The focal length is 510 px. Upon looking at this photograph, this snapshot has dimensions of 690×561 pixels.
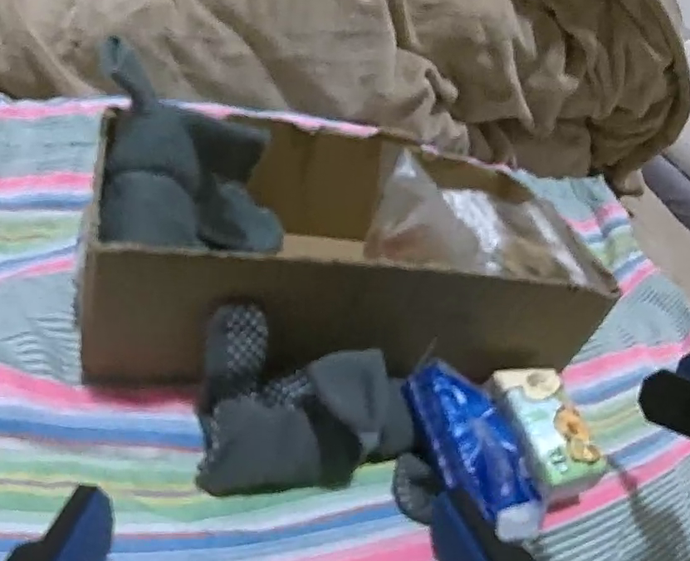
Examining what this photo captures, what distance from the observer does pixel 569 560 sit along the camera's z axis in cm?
19.5

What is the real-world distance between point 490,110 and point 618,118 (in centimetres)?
24.0

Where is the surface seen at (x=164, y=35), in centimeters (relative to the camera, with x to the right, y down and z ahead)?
(-14.3, -21.6, 38.1)

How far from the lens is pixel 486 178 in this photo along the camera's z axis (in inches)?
12.65

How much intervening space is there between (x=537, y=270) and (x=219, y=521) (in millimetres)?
185

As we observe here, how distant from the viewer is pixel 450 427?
6.81 inches

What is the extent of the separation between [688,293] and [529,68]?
432 millimetres

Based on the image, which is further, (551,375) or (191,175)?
(551,375)

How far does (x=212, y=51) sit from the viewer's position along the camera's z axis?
1.302 feet

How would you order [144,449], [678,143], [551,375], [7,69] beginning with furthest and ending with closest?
[678,143]
[7,69]
[551,375]
[144,449]

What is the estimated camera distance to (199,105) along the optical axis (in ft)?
1.233

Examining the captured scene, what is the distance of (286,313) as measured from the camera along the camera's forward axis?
179 millimetres

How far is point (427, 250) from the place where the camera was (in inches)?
8.93

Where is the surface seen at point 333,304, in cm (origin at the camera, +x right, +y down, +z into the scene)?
(-0.4, 0.9, 18.2)

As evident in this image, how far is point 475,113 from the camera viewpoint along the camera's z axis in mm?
518

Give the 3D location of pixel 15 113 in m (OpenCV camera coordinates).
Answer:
(-0.233, -0.135, 0.305)

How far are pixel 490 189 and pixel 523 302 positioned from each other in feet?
0.426

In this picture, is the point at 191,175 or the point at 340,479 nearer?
the point at 340,479

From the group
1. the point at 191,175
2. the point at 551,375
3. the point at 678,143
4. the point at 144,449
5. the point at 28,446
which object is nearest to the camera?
the point at 28,446

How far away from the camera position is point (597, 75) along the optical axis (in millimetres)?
517

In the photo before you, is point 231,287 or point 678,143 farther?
point 678,143

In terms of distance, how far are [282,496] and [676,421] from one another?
0.143 metres

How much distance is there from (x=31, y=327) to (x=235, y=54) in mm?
310
